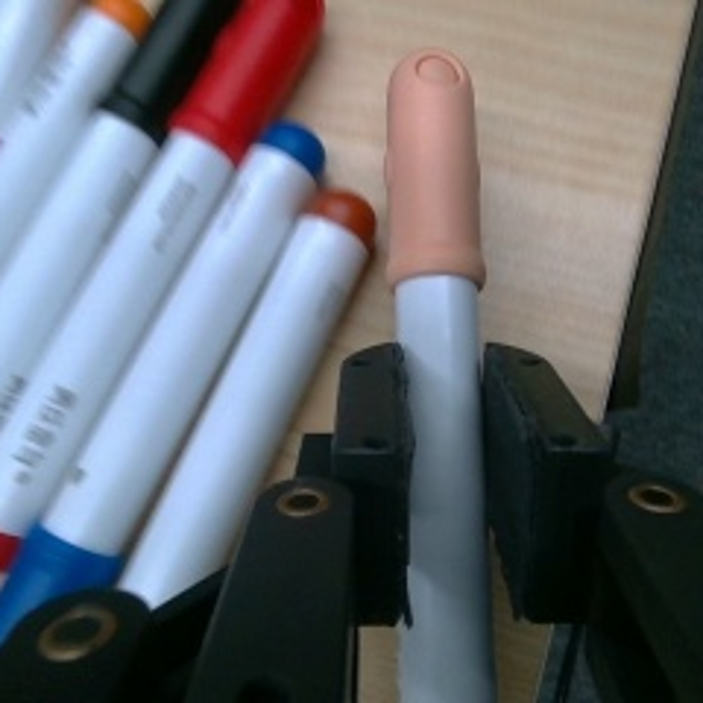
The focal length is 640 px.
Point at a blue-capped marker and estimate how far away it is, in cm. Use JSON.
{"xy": [74, 549], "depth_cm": 10.8}
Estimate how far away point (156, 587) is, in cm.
10.9
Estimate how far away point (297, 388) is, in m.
0.122
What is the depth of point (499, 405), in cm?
8.3
